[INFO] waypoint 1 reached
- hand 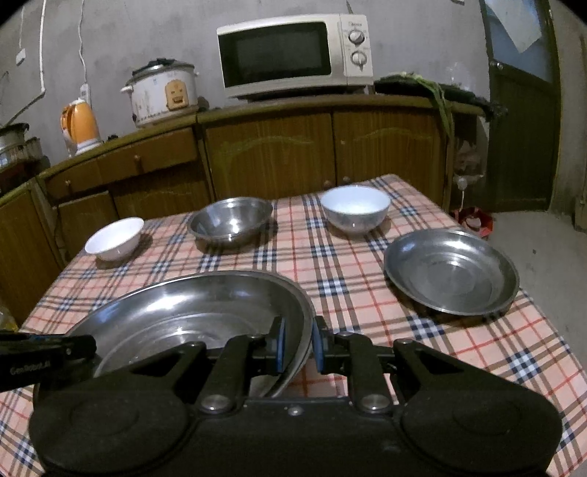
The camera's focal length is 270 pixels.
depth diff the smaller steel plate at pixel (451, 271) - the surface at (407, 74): -0.309 meters
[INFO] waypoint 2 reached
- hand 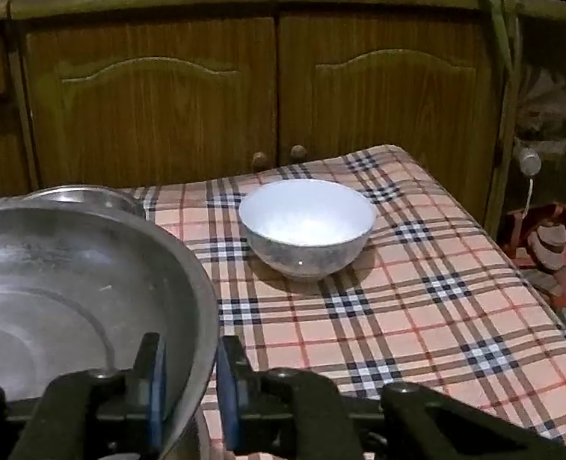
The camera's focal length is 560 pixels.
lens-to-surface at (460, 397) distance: 0.399 meters
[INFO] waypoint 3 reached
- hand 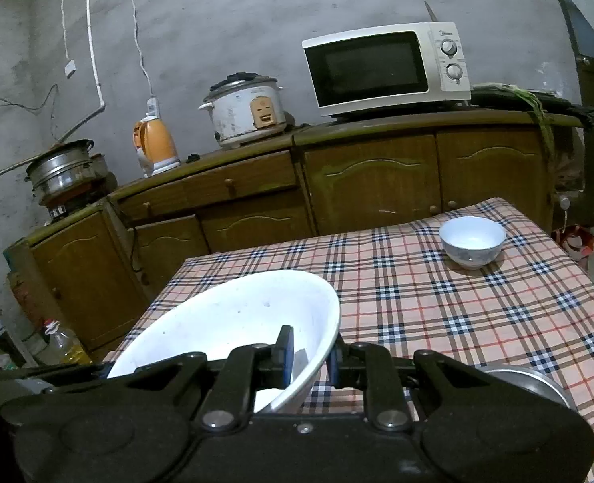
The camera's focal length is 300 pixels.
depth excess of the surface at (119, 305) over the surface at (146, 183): 0.152 meters
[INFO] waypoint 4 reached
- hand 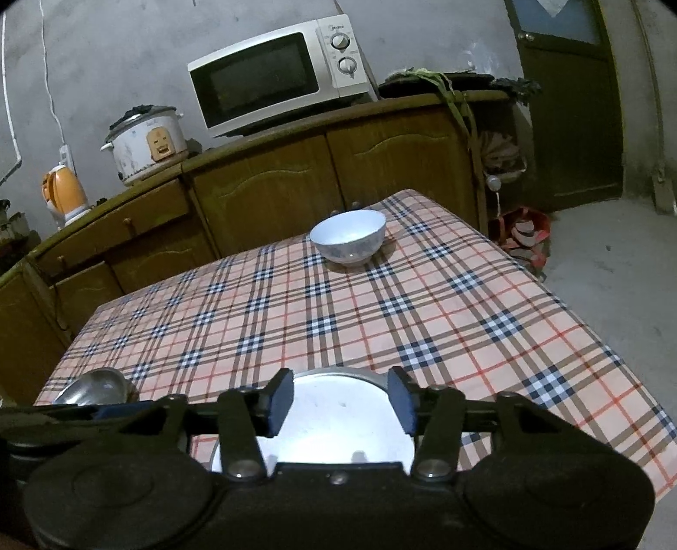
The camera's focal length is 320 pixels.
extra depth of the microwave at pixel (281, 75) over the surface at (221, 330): 0.278 meters
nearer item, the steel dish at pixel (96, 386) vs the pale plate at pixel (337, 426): the pale plate
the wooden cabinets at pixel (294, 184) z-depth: 0.823 meters
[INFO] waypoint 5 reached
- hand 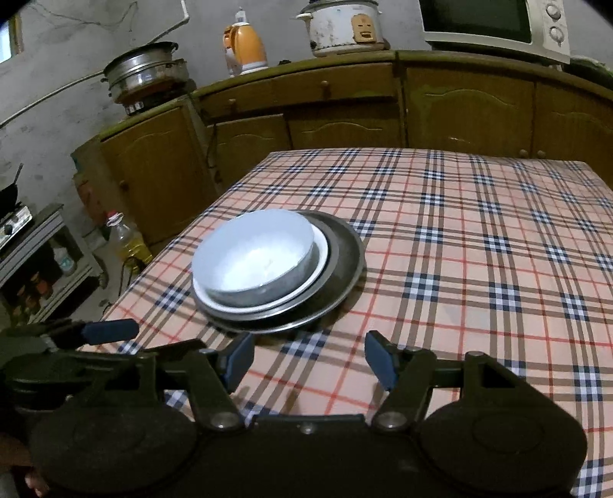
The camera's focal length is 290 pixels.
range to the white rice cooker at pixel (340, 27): 0.685 meters
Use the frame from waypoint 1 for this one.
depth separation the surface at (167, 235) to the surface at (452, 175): 0.220 meters
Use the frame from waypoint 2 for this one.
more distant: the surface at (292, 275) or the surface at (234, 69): the surface at (234, 69)
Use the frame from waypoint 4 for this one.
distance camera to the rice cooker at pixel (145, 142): 0.855 meters
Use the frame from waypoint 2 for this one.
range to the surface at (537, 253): 1.151 meters
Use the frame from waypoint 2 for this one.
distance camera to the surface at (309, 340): 0.462 meters
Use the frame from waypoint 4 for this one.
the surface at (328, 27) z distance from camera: 0.688 meters
